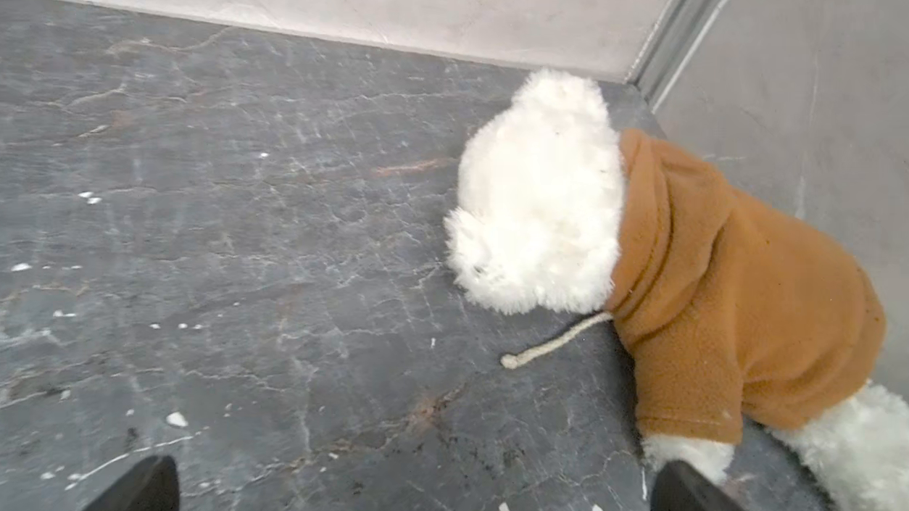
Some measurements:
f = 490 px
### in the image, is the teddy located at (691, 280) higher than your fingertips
Yes.

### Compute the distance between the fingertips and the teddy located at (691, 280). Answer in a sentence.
Distance from the claw tips to the teddy located at (691, 280) is estimated at 205 millimeters.

